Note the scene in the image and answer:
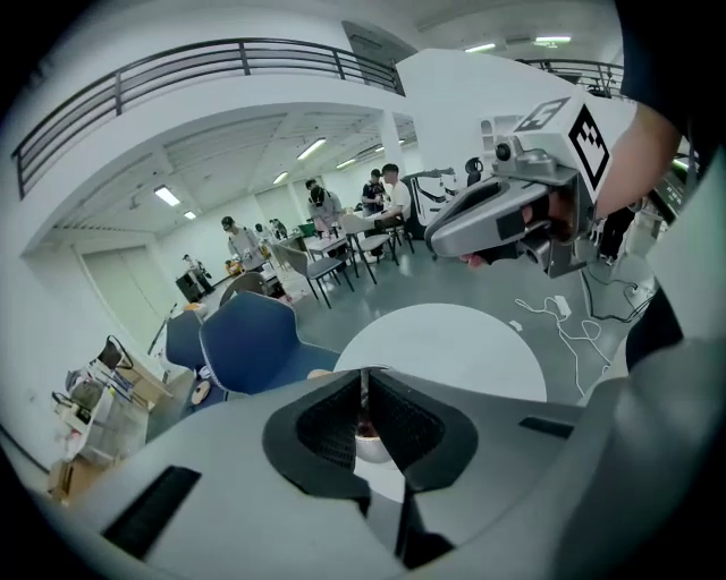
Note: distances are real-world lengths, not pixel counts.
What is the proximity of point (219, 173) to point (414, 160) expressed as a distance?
726.1 centimetres

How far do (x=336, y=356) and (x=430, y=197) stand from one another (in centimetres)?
293.1

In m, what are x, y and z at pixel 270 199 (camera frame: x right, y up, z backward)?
(-3.907, 3.676, -6.213)

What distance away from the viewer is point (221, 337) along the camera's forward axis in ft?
1.96

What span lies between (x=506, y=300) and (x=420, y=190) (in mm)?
2288

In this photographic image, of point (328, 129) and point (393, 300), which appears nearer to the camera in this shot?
point (393, 300)

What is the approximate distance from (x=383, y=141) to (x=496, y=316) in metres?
3.96

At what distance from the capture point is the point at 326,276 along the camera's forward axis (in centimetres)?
293.0

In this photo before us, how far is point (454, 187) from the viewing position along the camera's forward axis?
3112 millimetres

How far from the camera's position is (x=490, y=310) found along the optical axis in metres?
1.35

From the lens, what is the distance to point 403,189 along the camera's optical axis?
2314mm

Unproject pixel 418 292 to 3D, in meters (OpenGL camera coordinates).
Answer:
(0.611, -0.061, -1.892)

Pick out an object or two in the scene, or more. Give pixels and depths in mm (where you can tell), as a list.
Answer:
- kettle (365, 448)
- table (454, 346): 447 mm
- chair (255, 341): 703 mm

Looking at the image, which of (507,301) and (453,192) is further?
(453,192)

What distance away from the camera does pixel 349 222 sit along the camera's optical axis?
2319mm

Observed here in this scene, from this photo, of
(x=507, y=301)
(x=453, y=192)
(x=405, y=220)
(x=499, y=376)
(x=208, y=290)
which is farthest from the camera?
(x=208, y=290)

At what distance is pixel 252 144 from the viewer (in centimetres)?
266.5

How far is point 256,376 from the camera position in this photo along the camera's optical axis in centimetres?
68.7
